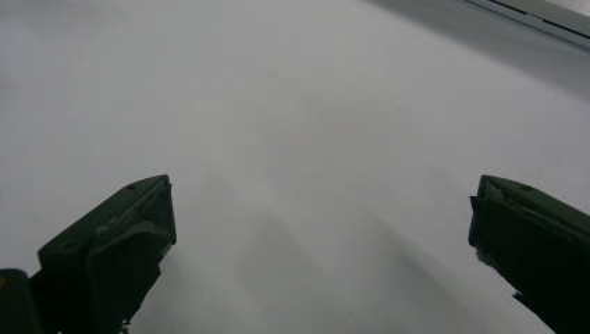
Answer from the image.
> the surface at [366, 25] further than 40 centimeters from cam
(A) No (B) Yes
A
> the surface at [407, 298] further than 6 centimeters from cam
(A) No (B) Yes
B
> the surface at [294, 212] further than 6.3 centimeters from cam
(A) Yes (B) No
A
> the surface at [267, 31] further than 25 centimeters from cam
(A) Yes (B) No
B
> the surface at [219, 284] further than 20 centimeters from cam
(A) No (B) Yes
A
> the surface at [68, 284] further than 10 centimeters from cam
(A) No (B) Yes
A
